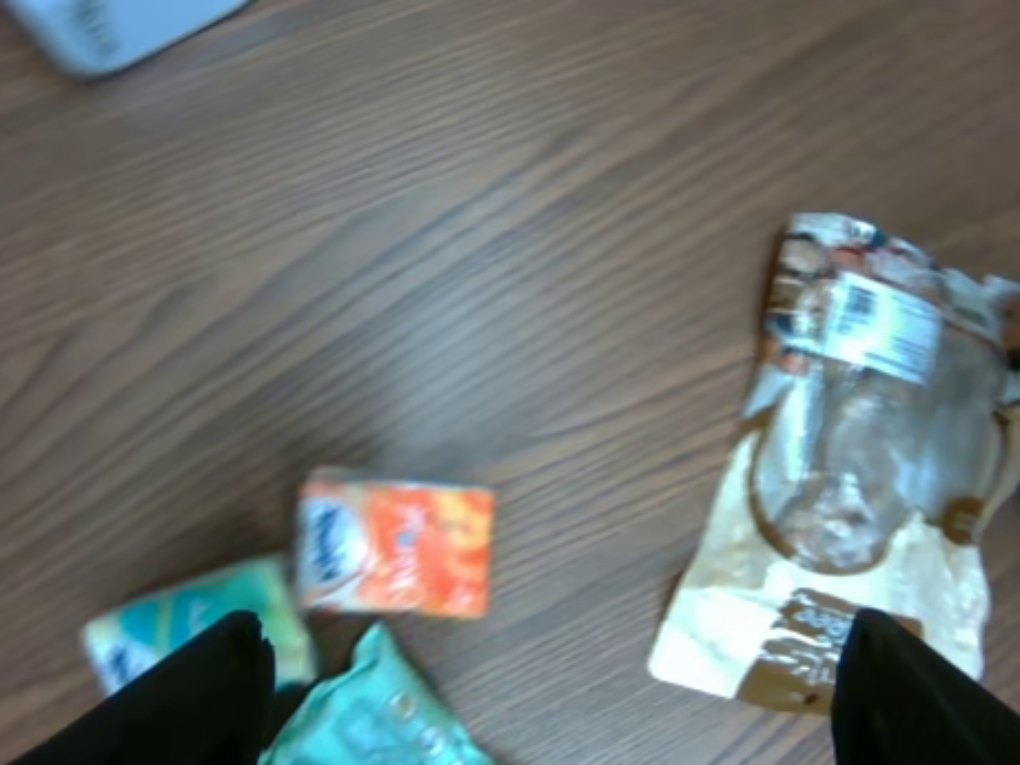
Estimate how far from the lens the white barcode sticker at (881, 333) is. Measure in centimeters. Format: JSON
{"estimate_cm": 32.2}
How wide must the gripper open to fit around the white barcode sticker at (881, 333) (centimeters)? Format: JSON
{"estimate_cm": 5.2}
